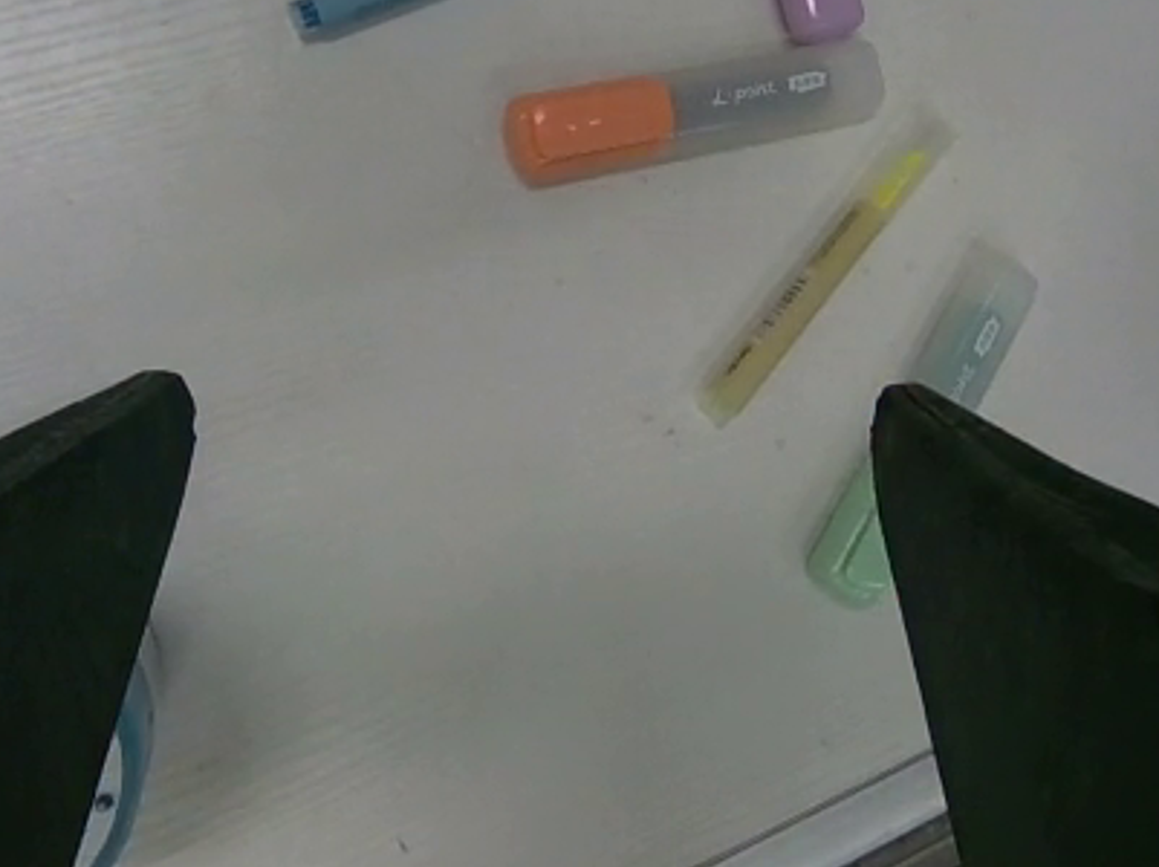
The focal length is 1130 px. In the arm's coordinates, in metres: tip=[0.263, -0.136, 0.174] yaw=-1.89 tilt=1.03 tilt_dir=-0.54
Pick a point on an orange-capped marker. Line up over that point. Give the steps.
Orange-capped marker: at (588, 131)
Spot straight below the gripper: (349, 397)
Gap right in the image ≈ 0.060 m
Gap up in the image ≈ 0.071 m
Image right, in the arm's axes = (cos(yaw), sin(yaw)) = (cos(-1.89), sin(-1.89)) = (-0.314, -0.949)
Image up, in the arm's axes = (-sin(yaw), cos(yaw)) = (0.949, -0.314)
Move = gap right · image right + gap up · image up = 0.060 · (-0.314, -0.949) + 0.071 · (0.949, -0.314) = (0.049, -0.079) m
Target = tip + move = (0.263, -0.136) + (0.049, -0.079) = (0.312, -0.215) m
Distance to move = √(0.049² + (-0.079)²) = 0.093 m
Lined up before the move (within 0.02 m)? 0.093 ≥ 0.02, so no
